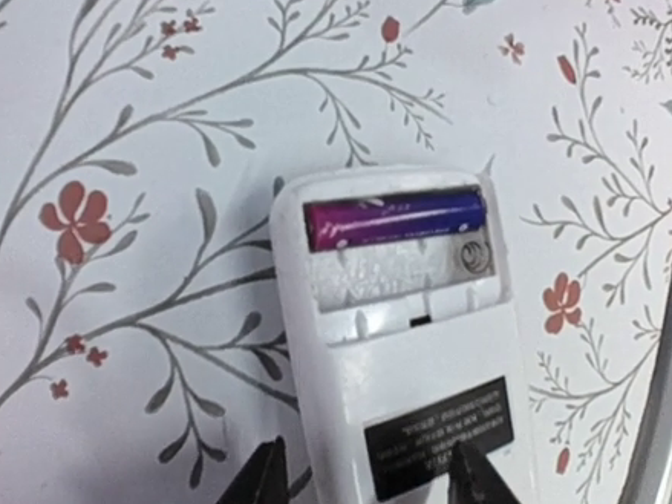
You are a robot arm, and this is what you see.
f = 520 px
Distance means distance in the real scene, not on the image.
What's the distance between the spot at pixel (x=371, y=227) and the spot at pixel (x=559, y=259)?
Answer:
0.071 m
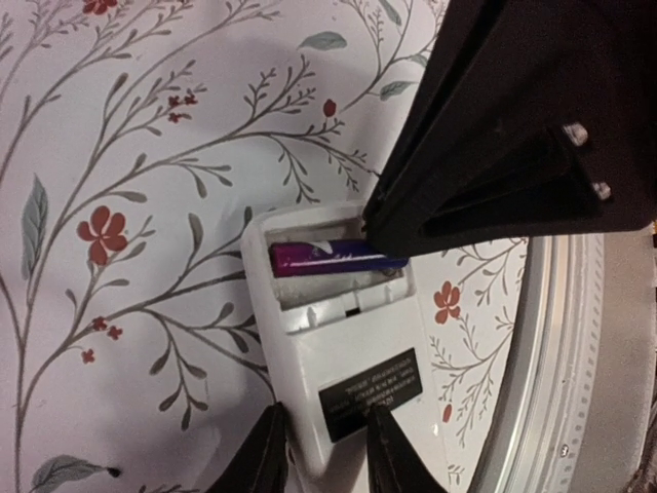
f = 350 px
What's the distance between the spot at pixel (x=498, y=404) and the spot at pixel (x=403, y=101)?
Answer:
0.163 m
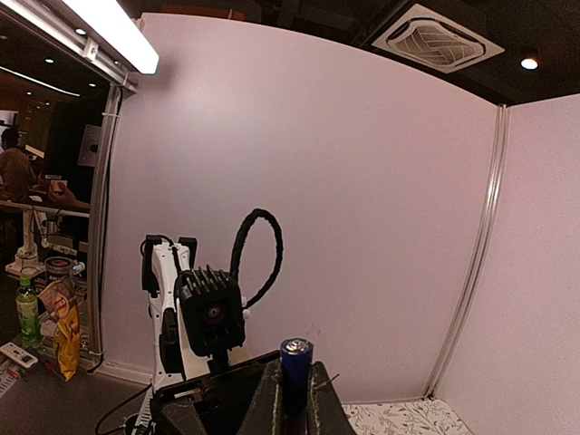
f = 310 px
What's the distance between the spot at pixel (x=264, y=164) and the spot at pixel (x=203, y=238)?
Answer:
0.218 m
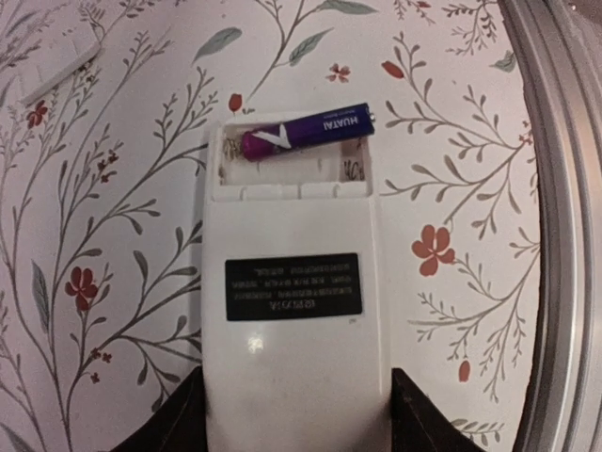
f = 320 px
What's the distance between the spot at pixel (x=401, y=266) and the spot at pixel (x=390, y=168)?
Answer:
0.037 m
